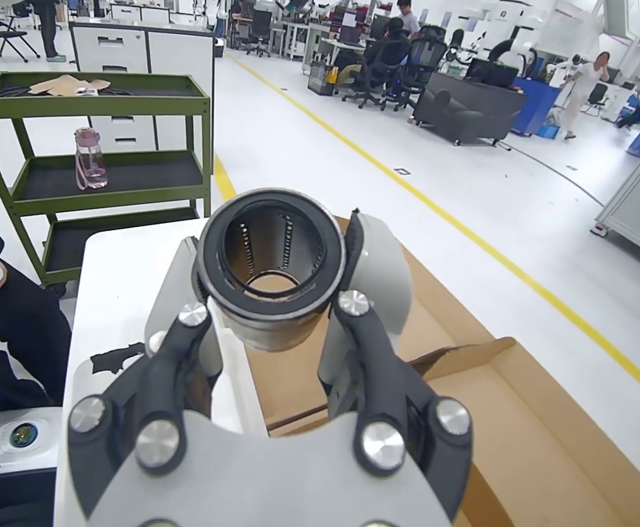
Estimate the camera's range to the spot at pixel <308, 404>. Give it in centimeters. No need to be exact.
38
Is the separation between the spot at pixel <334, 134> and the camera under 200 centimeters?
no
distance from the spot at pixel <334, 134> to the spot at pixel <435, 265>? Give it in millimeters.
1857
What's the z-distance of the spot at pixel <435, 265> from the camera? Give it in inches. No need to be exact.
66
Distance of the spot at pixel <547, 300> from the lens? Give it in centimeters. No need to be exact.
164
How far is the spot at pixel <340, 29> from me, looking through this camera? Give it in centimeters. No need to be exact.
360
